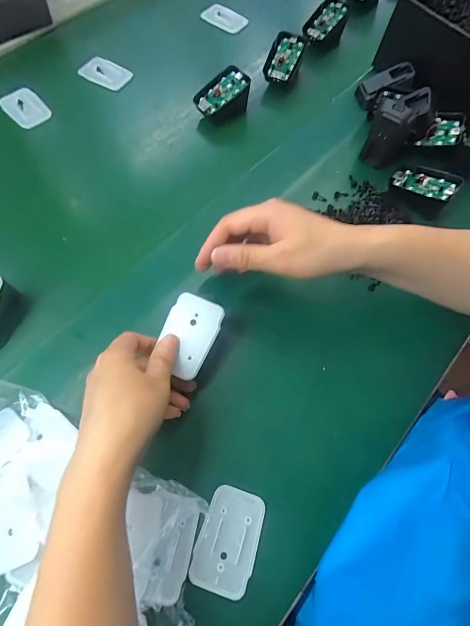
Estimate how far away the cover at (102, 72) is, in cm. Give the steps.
Opposite edges: (84, 64), (127, 84)
Real size: about 6.6 cm
Size in pixels = sqrt((127 - 84)^2 + (84 - 64)^2) = 47 px
Focal length: about 350 px
Depth = focal length * real size / size in pixels = 350 * 6.6 / 47 = 49.1 cm
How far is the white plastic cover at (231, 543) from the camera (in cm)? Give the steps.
Opposite edges: (247, 492), (212, 593)
Real size: about 8.2 cm
Size in pixels = sqrt((247 - 212)^2 + (593 - 492)^2) = 107 px
Depth = focal length * real size / size in pixels = 350 * 8.2 / 107 = 26.8 cm
